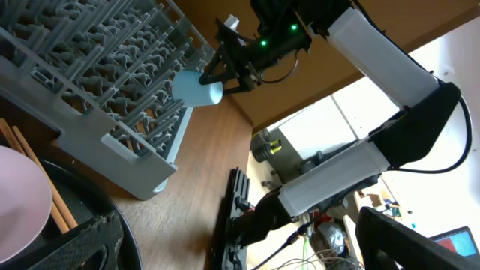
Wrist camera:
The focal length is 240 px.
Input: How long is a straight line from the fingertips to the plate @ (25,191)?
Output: Distance is 0.292 meters.
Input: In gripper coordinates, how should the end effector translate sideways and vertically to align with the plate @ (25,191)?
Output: It's 0.236 meters to the left and 0.100 meters down.
